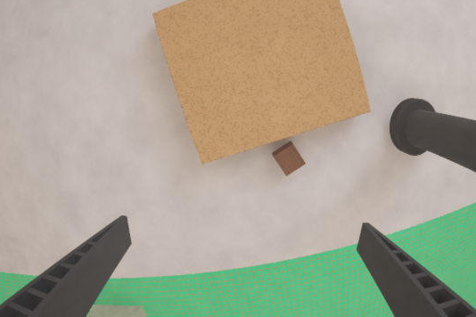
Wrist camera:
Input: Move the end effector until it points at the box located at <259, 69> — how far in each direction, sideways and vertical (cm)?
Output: 1.5 centimetres to the right and 8.5 centimetres up to line up with the box located at <259, 69>.
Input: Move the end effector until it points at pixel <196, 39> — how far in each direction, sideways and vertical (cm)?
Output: 6.1 centimetres to the left and 12.3 centimetres up to line up with pixel <196, 39>.
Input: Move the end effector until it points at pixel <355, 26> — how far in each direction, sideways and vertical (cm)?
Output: 15.4 centimetres to the right and 15.9 centimetres up to line up with pixel <355, 26>.
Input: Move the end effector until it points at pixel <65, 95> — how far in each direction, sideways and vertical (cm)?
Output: 28.3 centimetres to the left and 6.8 centimetres up to line up with pixel <65, 95>.
